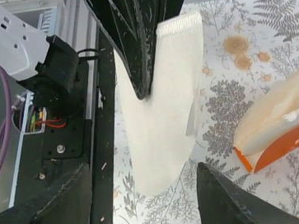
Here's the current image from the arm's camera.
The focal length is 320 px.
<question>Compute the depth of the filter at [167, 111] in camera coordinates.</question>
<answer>182 millimeters</answer>
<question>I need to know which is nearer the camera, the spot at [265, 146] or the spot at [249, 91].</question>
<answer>The spot at [265, 146]</answer>
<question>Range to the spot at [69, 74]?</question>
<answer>480 millimeters</answer>
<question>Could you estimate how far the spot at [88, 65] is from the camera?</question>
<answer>623 millimeters</answer>
